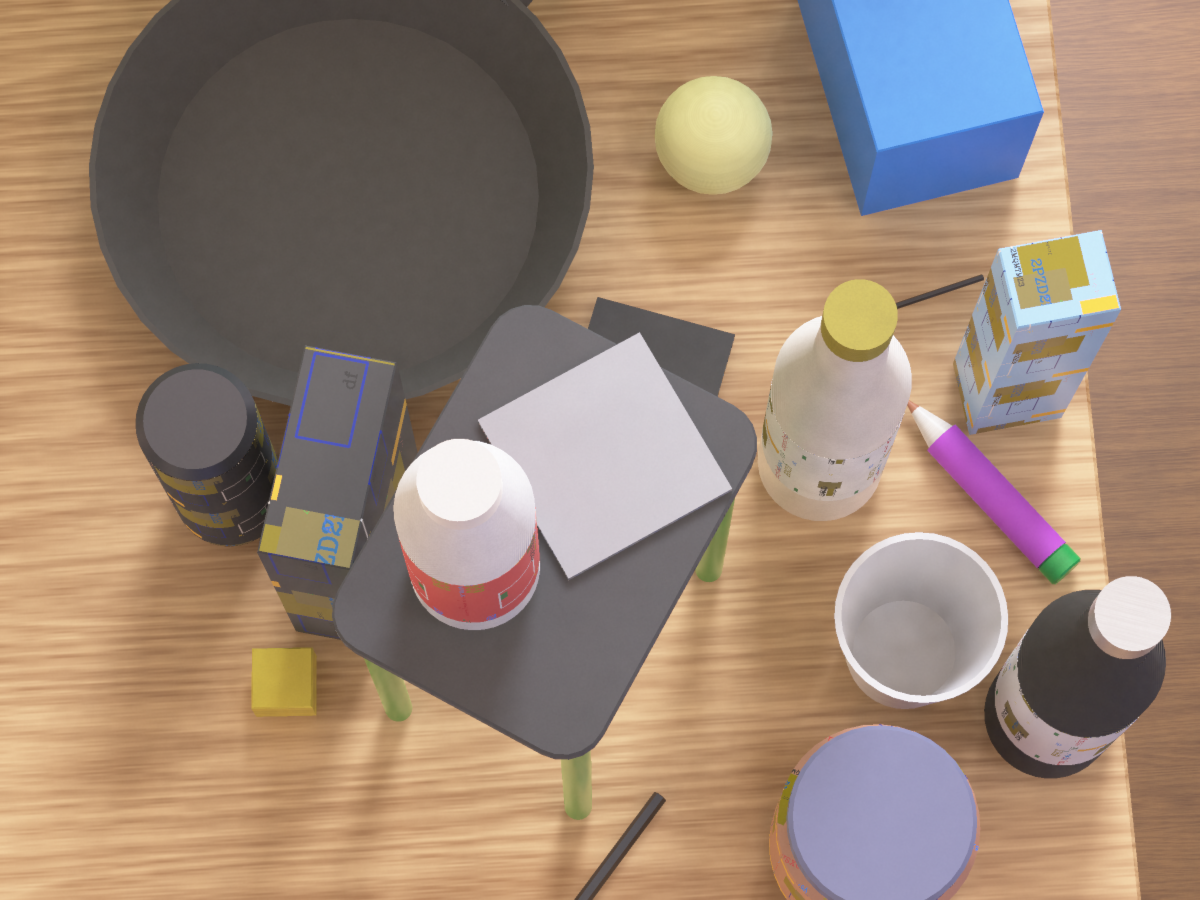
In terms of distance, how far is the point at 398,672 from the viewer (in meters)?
1.181

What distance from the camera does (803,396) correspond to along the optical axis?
128.0cm

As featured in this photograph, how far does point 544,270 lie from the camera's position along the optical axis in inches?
56.32

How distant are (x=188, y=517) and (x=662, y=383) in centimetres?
28.2

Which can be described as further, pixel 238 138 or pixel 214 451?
pixel 238 138

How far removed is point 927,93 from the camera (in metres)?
1.389

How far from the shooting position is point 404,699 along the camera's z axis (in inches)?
53.71

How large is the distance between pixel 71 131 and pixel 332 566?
34.0 centimetres

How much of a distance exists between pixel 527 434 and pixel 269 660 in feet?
0.809

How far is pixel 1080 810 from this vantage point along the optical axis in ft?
4.570

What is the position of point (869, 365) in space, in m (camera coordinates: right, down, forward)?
(0.111, -0.035, 1.235)

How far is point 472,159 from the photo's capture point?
1471 mm

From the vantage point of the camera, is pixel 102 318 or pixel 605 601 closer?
pixel 605 601

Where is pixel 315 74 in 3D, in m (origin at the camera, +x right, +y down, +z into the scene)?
(-0.140, -0.185, 1.483)

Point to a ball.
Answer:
(713, 135)

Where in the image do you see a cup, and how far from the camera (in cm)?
(920,620), 141.2 cm

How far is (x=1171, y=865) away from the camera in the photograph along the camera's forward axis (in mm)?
2193

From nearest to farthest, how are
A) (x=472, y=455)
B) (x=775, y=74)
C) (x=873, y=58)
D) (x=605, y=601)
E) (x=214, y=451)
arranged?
(x=472, y=455) < (x=605, y=601) < (x=214, y=451) < (x=873, y=58) < (x=775, y=74)

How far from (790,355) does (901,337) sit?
0.176 meters
